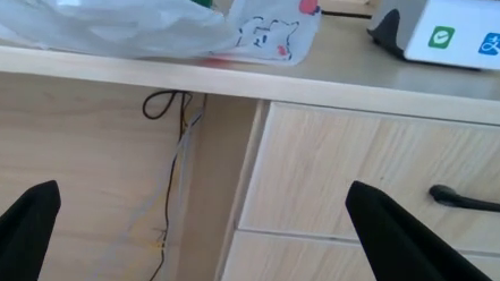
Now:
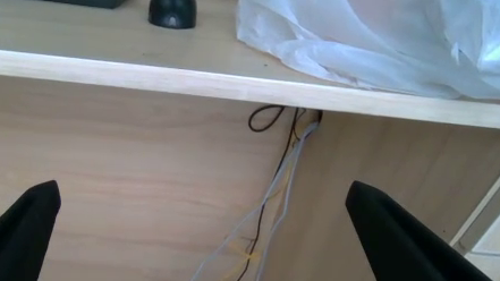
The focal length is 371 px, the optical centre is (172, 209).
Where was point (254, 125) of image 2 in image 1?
[149, 112]
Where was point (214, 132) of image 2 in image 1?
[108, 119]
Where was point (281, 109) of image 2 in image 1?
[173, 94]
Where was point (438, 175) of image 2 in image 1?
[227, 151]
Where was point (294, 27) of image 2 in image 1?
out of view
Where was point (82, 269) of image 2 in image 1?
hidden
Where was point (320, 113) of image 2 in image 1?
[205, 98]
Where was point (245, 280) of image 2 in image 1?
[165, 273]
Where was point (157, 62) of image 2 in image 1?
out of view
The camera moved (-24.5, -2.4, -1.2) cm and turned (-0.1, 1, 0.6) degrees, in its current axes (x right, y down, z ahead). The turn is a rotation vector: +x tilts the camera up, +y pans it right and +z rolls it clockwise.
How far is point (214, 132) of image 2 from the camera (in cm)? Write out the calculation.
Same point in image 1: (108, 119)
Lens distortion: small
Corrected for the turn = (108, 119) rotated by (0.1, -1, -0.6) degrees = (100, 119)
Shift in x = 100 - 214 = -114 px
Pixels from centre = 100 - 172 = -72 px
Depth = (focal length × move right - pixels from centre × move ahead) / shift = (371 × (-24.5) - (-72) × (-1.2)) / (-114) = (-9089.5 - 86.4) / (-114) = -9175.9 / (-114) = 80.5 cm
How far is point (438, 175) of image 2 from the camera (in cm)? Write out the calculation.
Same point in image 1: (227, 151)
Lens distortion: small
Corrected for the turn = (227, 151) rotated by (0.1, -1, -0.6) degrees = (220, 150)
Shift in x = 220 - 438 = -218 px
Pixels from centre = 220 - 172 = 48 px
Depth = (focal length × move right - pixels from centre × move ahead) / shift = (371 × (-24.5) - 48 × (-1.2)) / (-218) = (-9089.5 - (-57.6)) / (-218) = -9031.9 / (-218) = 41.4 cm
